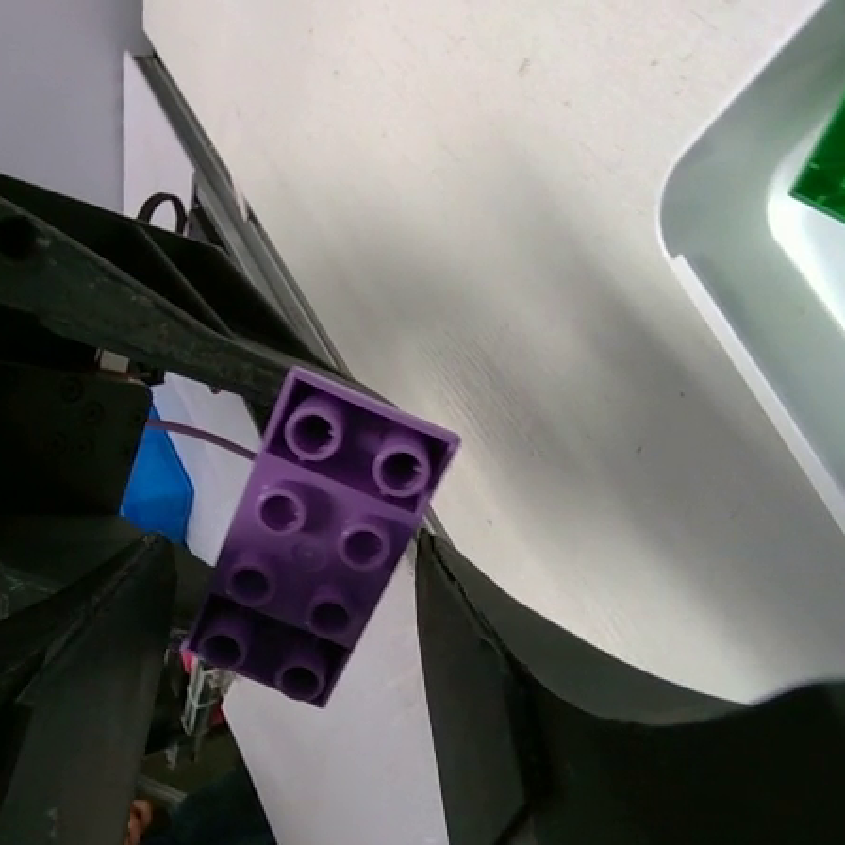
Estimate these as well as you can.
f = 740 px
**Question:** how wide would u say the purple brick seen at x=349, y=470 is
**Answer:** I'd estimate 31 mm.

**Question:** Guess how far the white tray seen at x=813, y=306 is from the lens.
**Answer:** Somewhere near 190 mm.

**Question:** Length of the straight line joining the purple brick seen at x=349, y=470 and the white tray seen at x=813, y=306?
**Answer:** They're about 142 mm apart.

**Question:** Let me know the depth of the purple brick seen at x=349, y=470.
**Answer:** About 133 mm.

